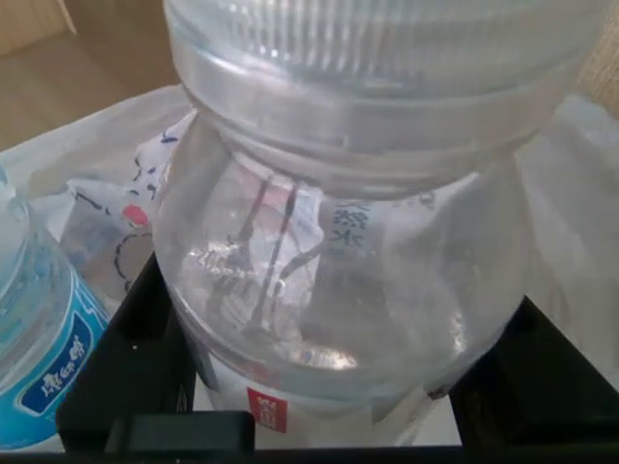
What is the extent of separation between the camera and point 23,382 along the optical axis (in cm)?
11.2

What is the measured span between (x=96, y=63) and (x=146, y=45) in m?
0.046

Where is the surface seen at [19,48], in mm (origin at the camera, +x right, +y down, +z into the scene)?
(-272, -173, 364)

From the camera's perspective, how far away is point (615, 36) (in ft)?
0.649

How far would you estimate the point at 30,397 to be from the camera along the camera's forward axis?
115 mm

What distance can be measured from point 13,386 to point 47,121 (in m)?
0.259

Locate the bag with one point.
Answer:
(601, 193)

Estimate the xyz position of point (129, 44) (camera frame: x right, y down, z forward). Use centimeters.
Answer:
(-16.2, -16.9, 35.8)

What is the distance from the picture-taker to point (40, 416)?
121 millimetres

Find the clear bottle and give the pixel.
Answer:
(350, 258)

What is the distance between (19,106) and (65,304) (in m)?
0.275

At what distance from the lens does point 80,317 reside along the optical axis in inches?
5.14

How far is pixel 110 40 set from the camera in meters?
0.364

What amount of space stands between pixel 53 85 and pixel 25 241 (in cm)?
28.3

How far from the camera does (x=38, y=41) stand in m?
0.367

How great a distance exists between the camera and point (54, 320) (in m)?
0.119
